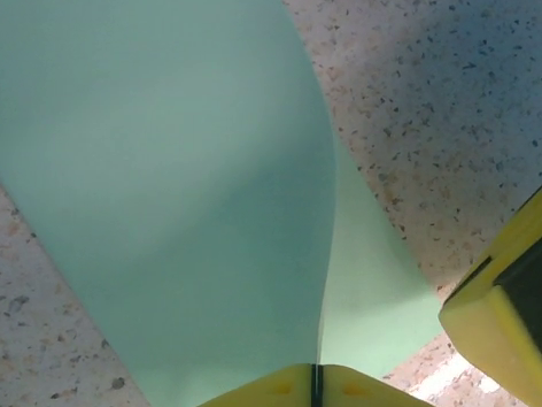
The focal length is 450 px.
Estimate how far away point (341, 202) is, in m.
0.150
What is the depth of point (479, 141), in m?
0.162
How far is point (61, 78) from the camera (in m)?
0.135
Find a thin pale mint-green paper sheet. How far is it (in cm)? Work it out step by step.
Location: (134, 90)
Opposite edges: (34, 230), (316, 82)
Size in pixels = √((316 − 34)² + (230 − 82)²) = 318 px
True size ≈ 9.9 cm
Depth = focal length × true size ÷ size in pixels = 450 × 9.9 ÷ 318 = 14.0 cm
